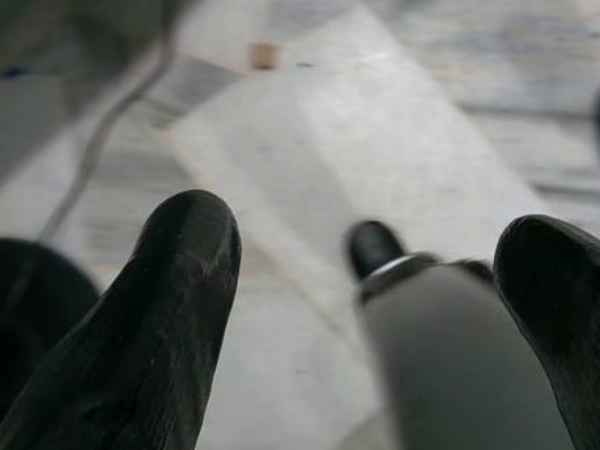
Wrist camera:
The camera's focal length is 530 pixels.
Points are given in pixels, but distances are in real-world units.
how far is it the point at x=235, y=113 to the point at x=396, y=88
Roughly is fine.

The point at x=235, y=113 and the point at x=396, y=88 are 19 centimetres apart.

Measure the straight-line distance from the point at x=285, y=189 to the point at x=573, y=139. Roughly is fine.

The distance separating the point at x=285, y=189 and the point at x=573, y=139 is roughly 35 centimetres.

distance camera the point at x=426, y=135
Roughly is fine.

The point at x=426, y=135 appears at a camera distance of 62 centimetres.

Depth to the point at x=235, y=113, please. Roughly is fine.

Looking through the camera, the point at x=235, y=113 is about 64 centimetres away.

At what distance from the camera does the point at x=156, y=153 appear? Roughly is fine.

The picture puts the point at x=156, y=153 at a depth of 65 centimetres.

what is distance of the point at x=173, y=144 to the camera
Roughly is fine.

Along the camera's viewing axis, the point at x=173, y=144 is 65 centimetres out.

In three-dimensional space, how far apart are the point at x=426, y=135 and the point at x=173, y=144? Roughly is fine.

From the point at x=426, y=135 to the point at x=173, y=144 it is 30 centimetres.

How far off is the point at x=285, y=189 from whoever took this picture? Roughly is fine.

The distance from the camera to the point at x=285, y=189 is 64 centimetres.

